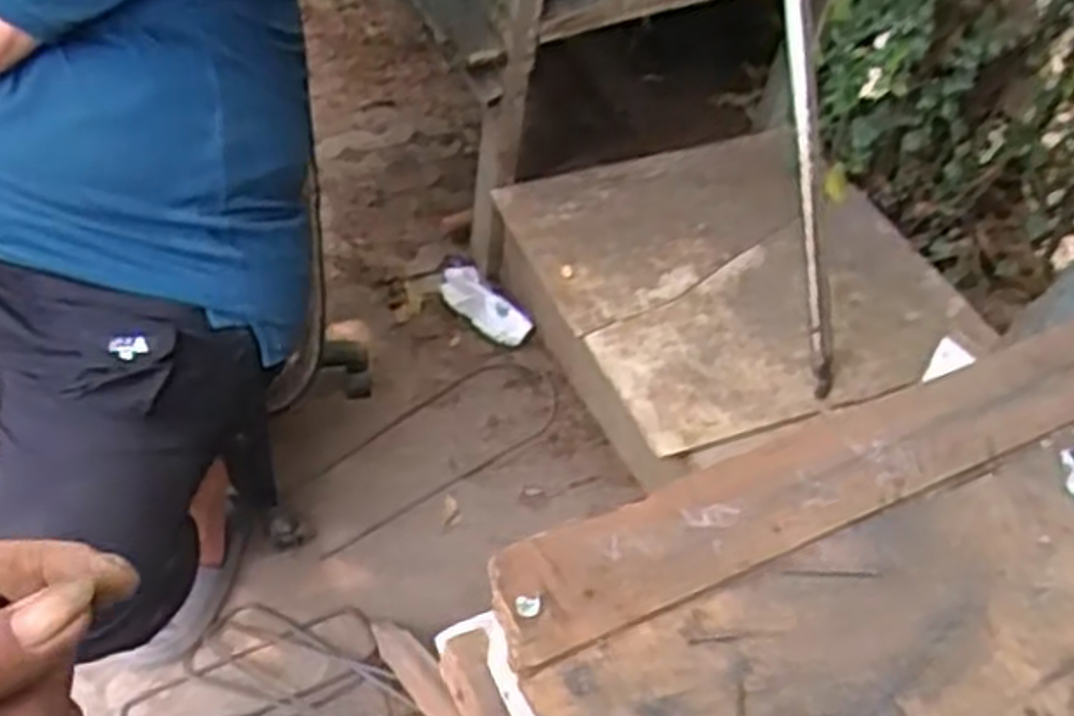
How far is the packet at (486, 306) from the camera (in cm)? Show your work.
Endpoints: (443, 269), (522, 344)
Actual span ~ 19.0 cm
Apparent span = sqrt((522 - 443)**2 + (344 - 269)**2) = 109 px
Focal length ~ 1100 px
Distance = focal length * actual span / apparent span = 1100 * 19.0 / 109 = 191.7 cm
